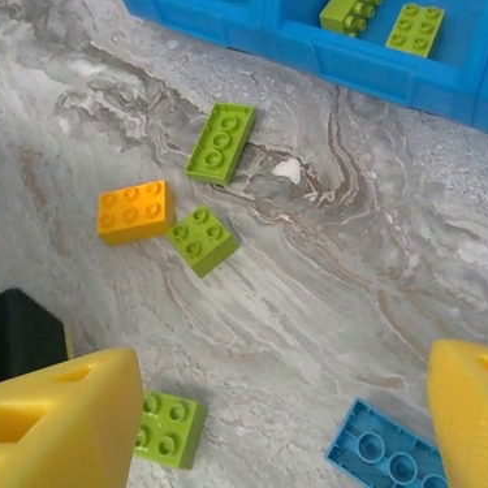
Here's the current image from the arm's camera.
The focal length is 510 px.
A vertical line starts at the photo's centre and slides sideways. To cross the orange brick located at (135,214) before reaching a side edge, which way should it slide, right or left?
left
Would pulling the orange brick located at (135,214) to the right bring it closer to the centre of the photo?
yes
